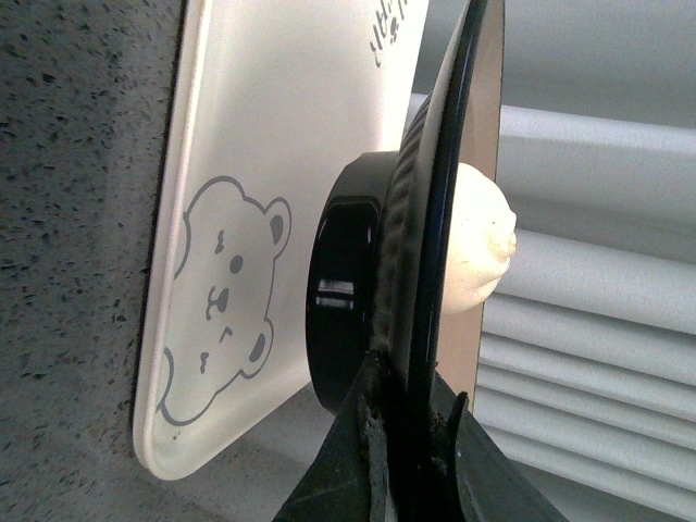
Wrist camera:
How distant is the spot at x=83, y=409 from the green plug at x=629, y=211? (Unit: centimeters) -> There isn't a green plug in this view.
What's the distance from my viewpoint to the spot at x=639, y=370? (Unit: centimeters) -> 33.7 centimetres
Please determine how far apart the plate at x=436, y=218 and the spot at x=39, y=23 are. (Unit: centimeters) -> 10.8 centimetres
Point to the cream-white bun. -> x=481, y=241
